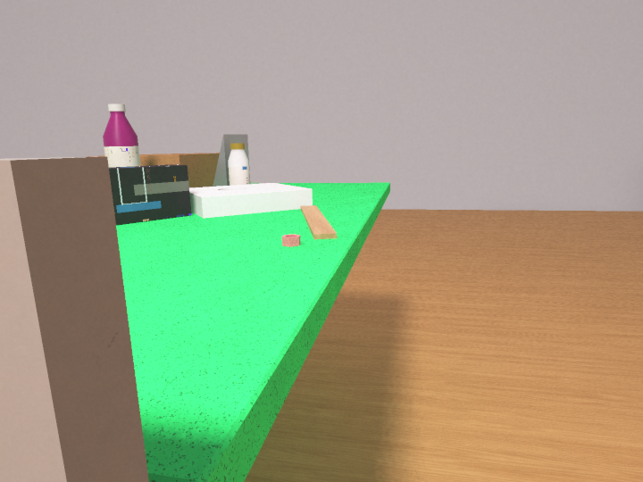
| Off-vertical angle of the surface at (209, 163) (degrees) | 0° |
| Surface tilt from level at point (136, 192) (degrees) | 90° |
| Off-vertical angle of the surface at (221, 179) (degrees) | 0° |
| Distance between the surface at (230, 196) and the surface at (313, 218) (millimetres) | 163 mm |
